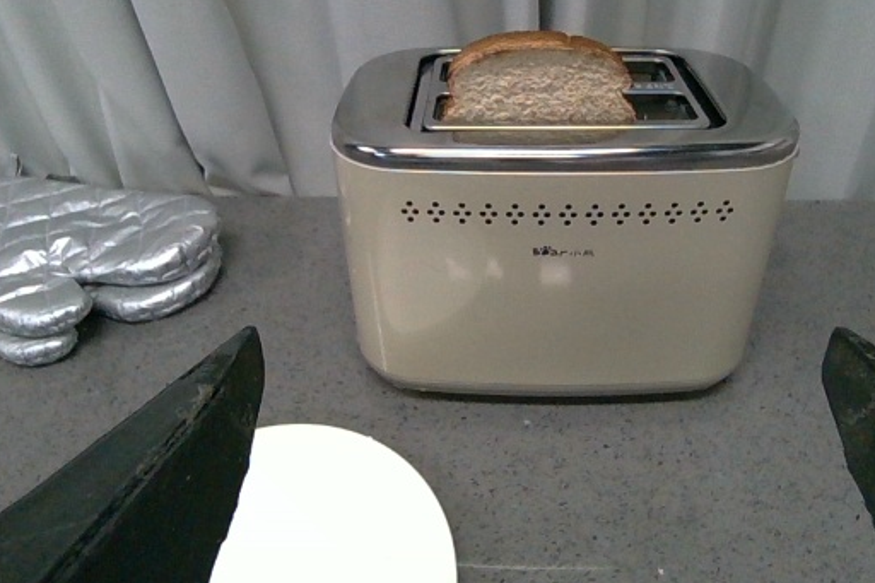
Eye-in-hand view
The estimated distance from the beige toaster at (561, 260) to the bread at (540, 79) is 0.096 m.
The distance from the camera to the plate is 0.361 m.
A ruler laid along the bread would read about 0.095 m.
To grasp the bread, the gripper must open about 0.048 m.
The distance between the lens and the bread is 0.348 m.
